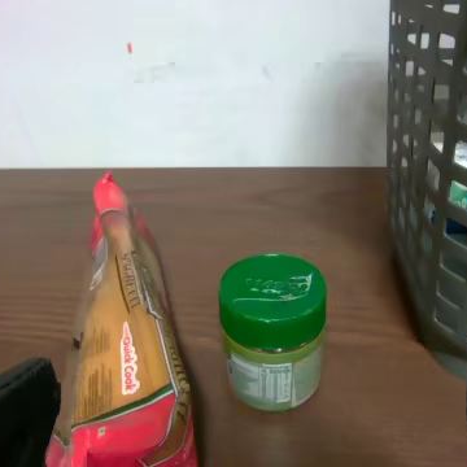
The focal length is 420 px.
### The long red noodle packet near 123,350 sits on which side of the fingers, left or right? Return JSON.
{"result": "left"}

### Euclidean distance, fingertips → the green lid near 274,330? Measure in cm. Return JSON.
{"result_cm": 14.2}

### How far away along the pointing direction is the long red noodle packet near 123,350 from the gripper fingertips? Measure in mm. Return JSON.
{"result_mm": 135}

